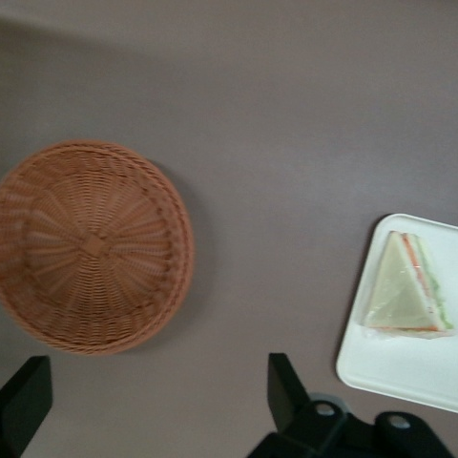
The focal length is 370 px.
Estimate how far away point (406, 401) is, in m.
0.55
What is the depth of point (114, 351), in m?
0.51
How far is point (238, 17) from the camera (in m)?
0.52
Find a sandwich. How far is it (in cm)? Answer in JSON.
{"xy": [405, 302], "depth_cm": 47.6}
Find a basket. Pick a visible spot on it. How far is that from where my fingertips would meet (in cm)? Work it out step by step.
Where the fingertips would meet: at (183, 352), depth ≈ 16.3 cm
Basket: at (88, 239), depth ≈ 53.7 cm
Ahead = object depth - fingertip depth = 53.7 - 16.3 = 37.4 cm
Right of the fingertips ≈ -16.6 cm
Down from the fingertips ≈ -4.5 cm
Distance = √(ahead² + right² + down²) = √(37.4² + (-16.6)² + (-4.5)²) = 41.2 cm
